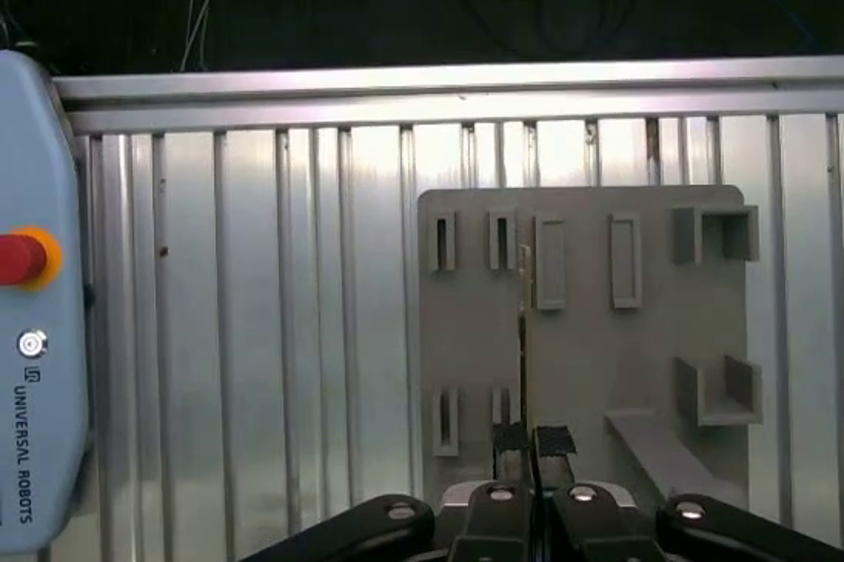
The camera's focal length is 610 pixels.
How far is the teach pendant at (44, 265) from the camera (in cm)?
36.1
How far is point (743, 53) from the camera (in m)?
1.24
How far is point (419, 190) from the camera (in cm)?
39.2
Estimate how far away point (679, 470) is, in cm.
28.1
